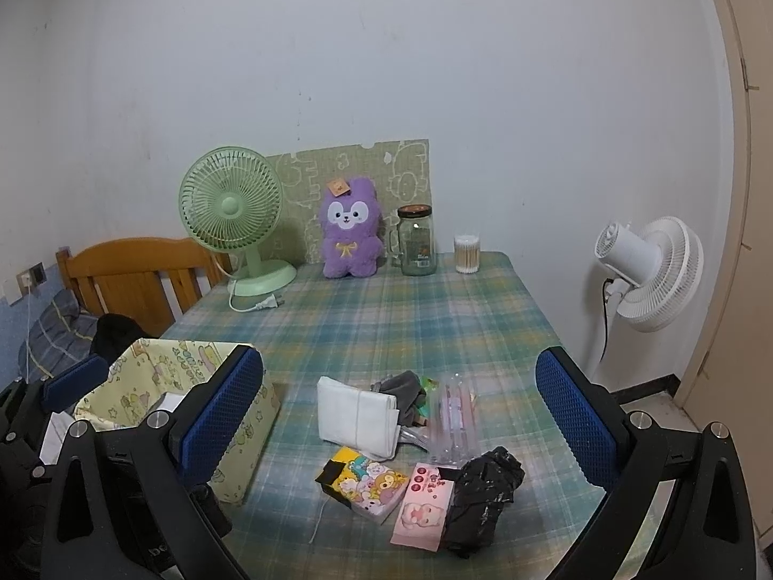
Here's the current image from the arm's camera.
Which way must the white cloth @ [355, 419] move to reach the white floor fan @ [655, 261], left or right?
right
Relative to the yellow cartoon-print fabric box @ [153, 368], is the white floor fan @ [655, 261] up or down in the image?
up
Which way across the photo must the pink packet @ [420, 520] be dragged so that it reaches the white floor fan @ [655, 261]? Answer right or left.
right
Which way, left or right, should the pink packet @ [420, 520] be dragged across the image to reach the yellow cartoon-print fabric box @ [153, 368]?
left
